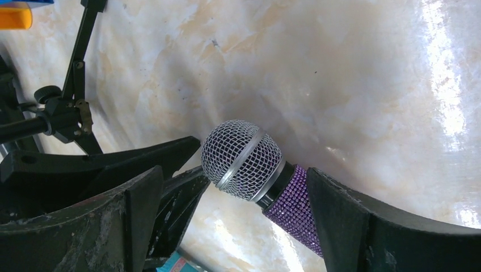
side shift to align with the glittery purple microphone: 0.9 cm right
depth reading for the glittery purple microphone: 14.6 cm
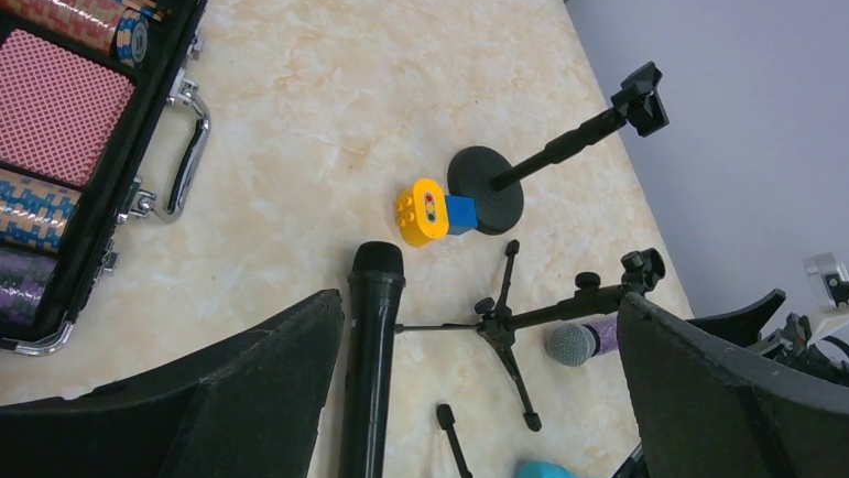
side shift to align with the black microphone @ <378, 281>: 8.0 cm left
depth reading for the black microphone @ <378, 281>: 39.6 cm
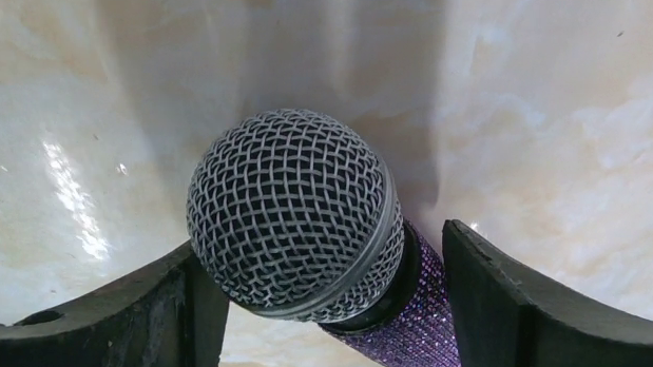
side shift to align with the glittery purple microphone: 0.4 cm left
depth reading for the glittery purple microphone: 9.6 cm
